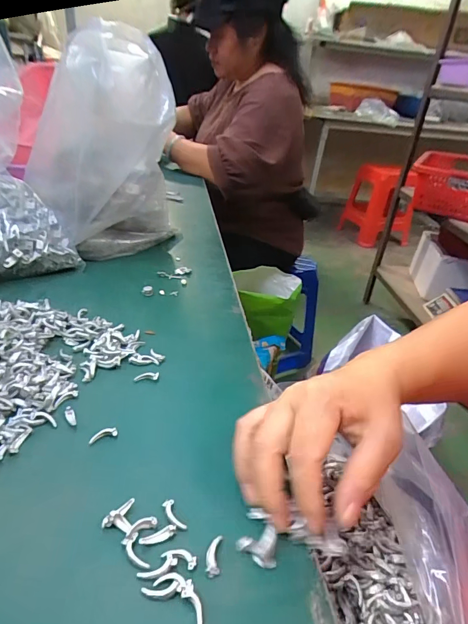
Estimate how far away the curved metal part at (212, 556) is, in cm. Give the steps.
Opposite edges: (216, 536), (212, 578)
Actual size ≈ 2.3 cm
Size in pixels = √((216 - 212)² + (578 - 536)²) = 42 px
Focal length ≈ 380 px
Distance from the camera = focal length · actual size / size in pixels = 380 · 2.3 / 42 = 20.8 cm
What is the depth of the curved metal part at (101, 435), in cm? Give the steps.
Opposite edges: (88, 442), (118, 432)
Actual size ≈ 2.2 cm
Size in pixels = √((118 - 88)² + (442 - 432)²) = 32 px
Distance from the camera = focal length · actual size / size in pixels = 380 · 2.2 / 32 = 26.1 cm
